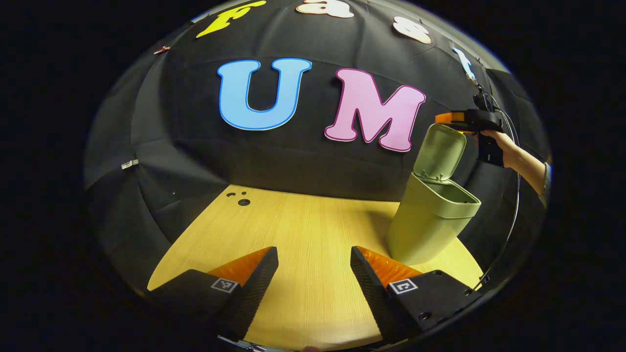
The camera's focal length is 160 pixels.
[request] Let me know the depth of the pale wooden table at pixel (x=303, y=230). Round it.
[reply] 0.52 m
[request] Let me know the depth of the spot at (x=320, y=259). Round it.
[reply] 0.40 m
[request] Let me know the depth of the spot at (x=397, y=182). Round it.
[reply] 0.64 m
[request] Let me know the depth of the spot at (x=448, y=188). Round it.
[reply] 0.39 m
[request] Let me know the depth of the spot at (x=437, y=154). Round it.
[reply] 0.35 m
